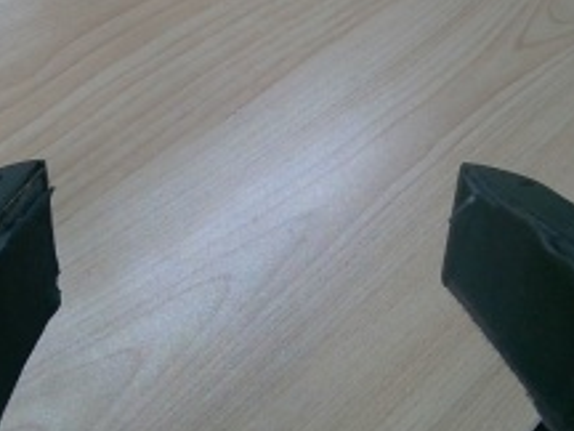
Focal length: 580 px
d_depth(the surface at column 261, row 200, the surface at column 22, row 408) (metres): 0.050
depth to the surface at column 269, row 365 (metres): 0.190
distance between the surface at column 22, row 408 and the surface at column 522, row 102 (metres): 0.232
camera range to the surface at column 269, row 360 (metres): 0.190
